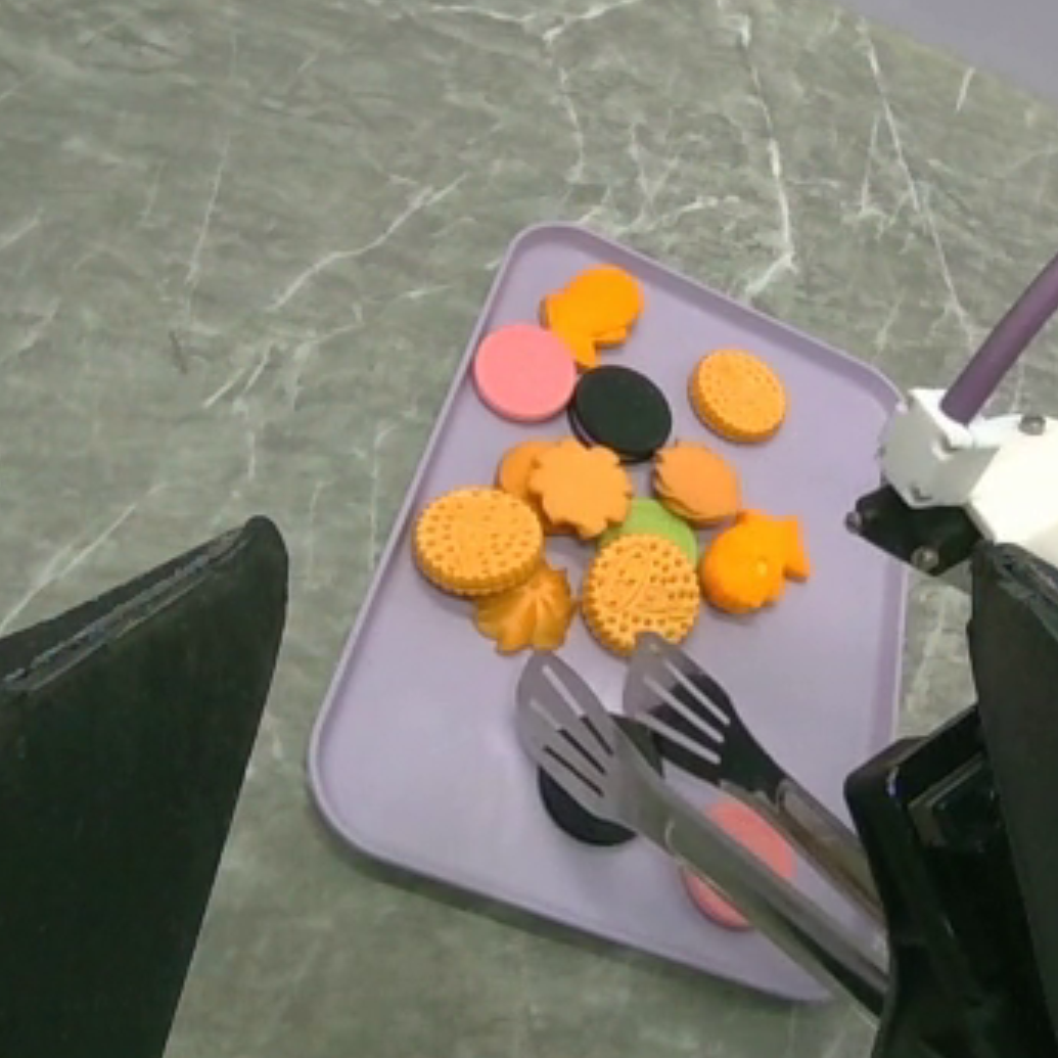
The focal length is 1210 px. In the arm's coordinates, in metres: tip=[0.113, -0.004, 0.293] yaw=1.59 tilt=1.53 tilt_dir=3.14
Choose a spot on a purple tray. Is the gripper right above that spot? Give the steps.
Purple tray: pixel (415, 795)
Spot straight below the gripper: (234, 994)
Gap right in the picture ≈ 0.044 m
Gap up in the picture ≈ 0.066 m
Picture right, in the arm's axes = (cos(yaw), sin(yaw)) = (cos(1.59), sin(1.59)) = (-0.019, 1.000)
Picture up, in the arm's axes = (-sin(yaw), cos(yaw)) = (-1.000, -0.019)
Move = gap right · picture right + gap up · picture up = 0.044 · (-0.019, 1.000) + 0.066 · (-1.000, -0.019) = (-0.067, 0.043) m
Target = tip + move = (0.113, -0.004) + (-0.067, 0.043) = (0.046, 0.039) m
Distance to move = √((-0.067)² + 0.043²) = 0.080 m
Lined up (within 0.02 m)? 0.080 ≥ 0.02, so no
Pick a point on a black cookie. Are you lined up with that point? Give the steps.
Black cookie: pixel (581, 820)
Spot straight below the gripper: (234, 994)
Gap right in the picture ≈ 0.102 m
Gap up in the picture ≈ 0.064 m
Picture right, in the arm's axes = (cos(yaw), sin(yaw)) = (cos(1.59), sin(1.59)) = (-0.019, 1.000)
Picture up, in the arm's axes = (-sin(yaw), cos(yaw)) = (-1.000, -0.019)
Move = gap right · picture right + gap up · picture up = 0.102 · (-0.019, 1.000) + 0.064 · (-1.000, -0.019) = (-0.066, 0.101) m
Target = tip + move = (0.113, -0.004) + (-0.066, 0.101) = (0.047, 0.097) m
Distance to move = √((-0.066)² + 0.101²) = 0.121 m
Lined up (within 0.02 m)? 0.121 ≥ 0.02, so no
